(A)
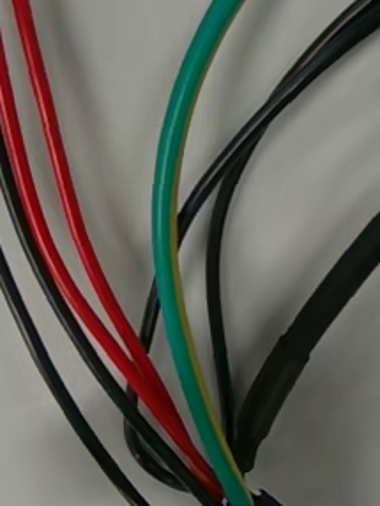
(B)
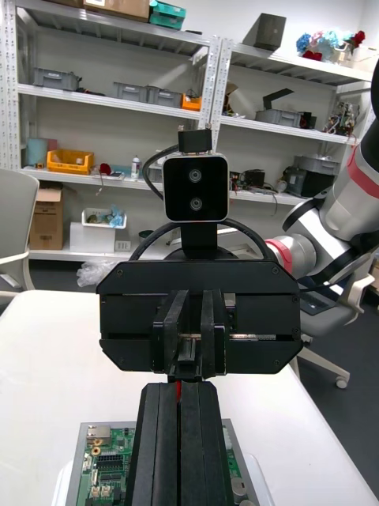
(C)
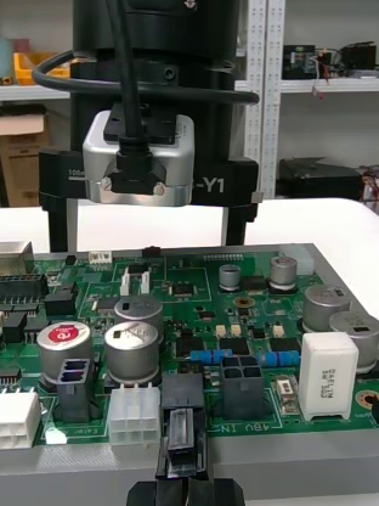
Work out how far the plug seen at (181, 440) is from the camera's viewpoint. 12 cm
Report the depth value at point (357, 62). 266 cm
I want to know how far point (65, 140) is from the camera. 261 cm
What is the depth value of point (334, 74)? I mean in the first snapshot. 9 cm
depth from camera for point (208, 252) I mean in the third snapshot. 27 cm
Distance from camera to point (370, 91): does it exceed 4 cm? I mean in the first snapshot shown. yes
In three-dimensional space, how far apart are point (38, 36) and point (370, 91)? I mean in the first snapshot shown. 5 cm
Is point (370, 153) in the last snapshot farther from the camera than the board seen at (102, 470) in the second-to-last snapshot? yes
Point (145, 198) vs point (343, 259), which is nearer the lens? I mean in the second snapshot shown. point (343, 259)
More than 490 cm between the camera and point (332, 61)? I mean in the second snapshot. no
